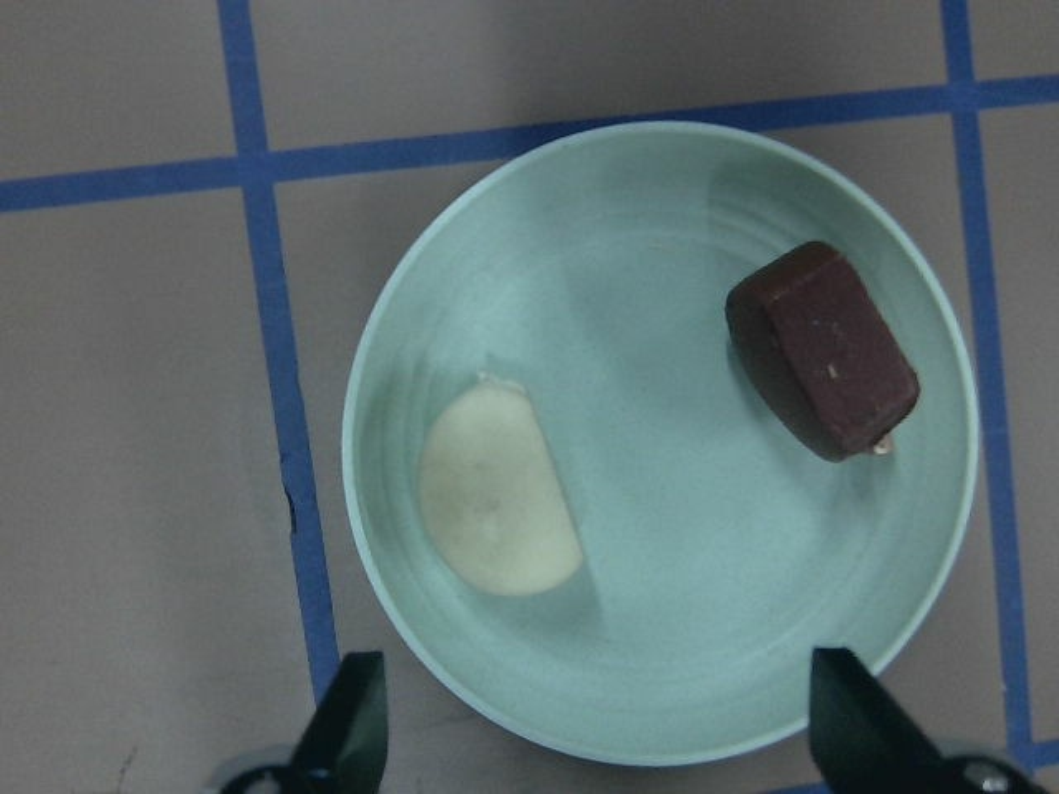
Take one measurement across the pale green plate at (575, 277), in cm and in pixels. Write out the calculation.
Actual span ≈ 19.6 cm
Edges: (401, 631), (916, 250)
Span in the image = sqrt((916 - 401)^2 + (631 - 250)^2) = 641 px
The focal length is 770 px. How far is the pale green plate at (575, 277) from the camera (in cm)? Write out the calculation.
Depth = focal length * actual span / span in the image = 770 * 19.6 / 641 = 23.5 cm
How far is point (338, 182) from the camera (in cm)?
24.7
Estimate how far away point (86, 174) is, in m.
0.241
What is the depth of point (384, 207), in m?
0.249
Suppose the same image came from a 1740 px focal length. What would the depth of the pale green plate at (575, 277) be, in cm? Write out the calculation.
Depth = focal length * actual span / span in the image = 1740 * 19.6 / 641 = 53.2 cm
